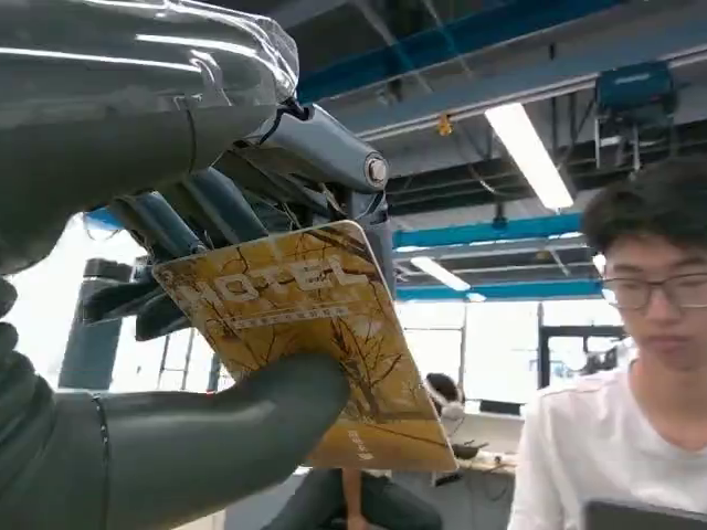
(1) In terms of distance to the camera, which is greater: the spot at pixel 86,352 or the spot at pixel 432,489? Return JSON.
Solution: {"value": "spot at pixel 432,489"}
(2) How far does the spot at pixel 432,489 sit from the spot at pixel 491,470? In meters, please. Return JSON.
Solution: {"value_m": 0.34}
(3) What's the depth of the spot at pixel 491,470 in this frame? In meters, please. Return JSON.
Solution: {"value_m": 2.26}
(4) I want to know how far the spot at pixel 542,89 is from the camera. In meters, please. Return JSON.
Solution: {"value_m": 2.28}
